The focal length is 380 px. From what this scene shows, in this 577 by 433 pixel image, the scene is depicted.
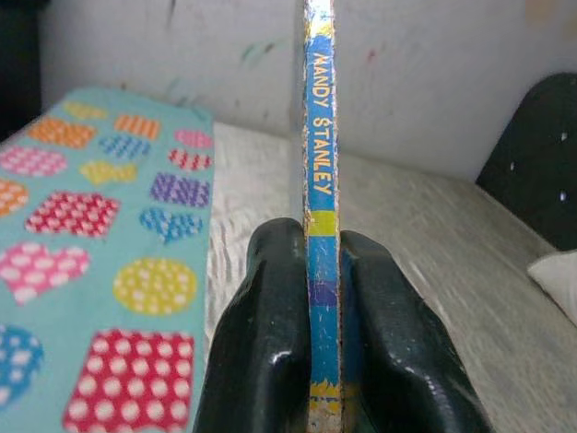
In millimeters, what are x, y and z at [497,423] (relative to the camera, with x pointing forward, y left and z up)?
(564, -316, -314)

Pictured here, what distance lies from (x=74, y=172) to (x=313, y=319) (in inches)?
34.63

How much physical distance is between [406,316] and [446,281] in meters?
0.90

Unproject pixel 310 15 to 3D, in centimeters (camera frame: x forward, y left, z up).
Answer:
(10.5, -0.6, 5.6)

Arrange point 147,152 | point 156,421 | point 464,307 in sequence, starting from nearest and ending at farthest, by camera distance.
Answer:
point 156,421 < point 464,307 < point 147,152

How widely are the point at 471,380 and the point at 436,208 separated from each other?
2.476 ft

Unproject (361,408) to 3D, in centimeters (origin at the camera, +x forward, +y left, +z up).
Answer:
(6.6, -1.3, -3.4)

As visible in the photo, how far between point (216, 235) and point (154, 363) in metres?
0.32

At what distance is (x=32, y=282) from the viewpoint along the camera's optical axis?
21.44 inches

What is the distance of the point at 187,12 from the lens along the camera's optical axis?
1226 millimetres

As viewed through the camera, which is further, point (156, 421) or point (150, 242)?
point (150, 242)

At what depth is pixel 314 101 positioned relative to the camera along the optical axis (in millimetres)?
92

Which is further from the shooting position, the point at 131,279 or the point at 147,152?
the point at 147,152

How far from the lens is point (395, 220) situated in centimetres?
109.8

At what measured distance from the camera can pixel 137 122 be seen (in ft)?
3.66

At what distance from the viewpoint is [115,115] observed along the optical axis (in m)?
1.11

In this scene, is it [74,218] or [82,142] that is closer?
[74,218]

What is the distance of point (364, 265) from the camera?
7.3cm

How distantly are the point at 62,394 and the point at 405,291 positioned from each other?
1.603 ft

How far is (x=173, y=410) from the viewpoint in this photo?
445 millimetres

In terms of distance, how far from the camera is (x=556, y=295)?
0.95m

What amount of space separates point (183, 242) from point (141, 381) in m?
0.30

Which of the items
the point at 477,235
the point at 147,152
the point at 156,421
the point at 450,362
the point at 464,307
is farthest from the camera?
the point at 477,235
